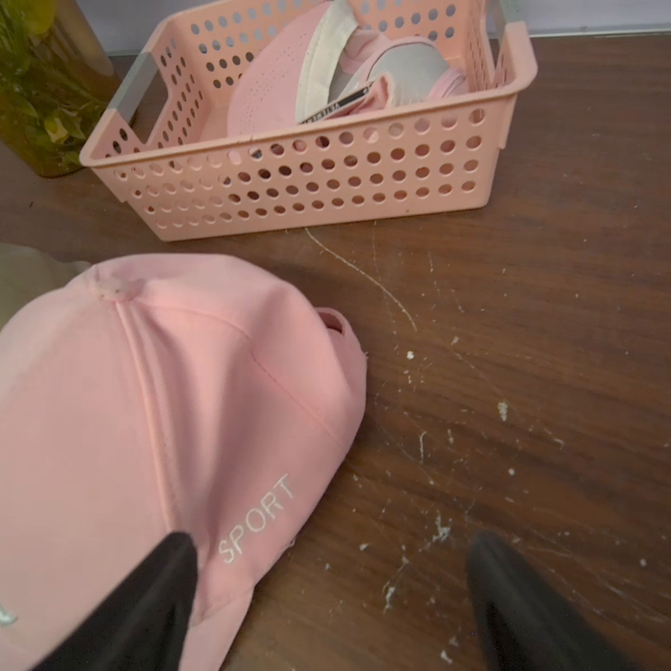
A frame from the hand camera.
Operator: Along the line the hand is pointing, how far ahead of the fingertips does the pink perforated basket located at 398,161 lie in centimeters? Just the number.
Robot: 19.8
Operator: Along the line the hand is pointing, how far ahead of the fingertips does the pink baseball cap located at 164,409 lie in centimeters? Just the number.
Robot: 5.6
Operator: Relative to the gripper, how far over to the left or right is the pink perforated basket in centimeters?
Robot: right by 5.1
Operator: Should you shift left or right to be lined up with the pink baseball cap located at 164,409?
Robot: left
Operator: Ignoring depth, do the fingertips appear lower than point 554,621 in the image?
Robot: no
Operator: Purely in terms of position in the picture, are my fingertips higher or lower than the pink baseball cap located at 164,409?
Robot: lower
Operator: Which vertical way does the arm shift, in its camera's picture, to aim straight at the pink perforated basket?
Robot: up
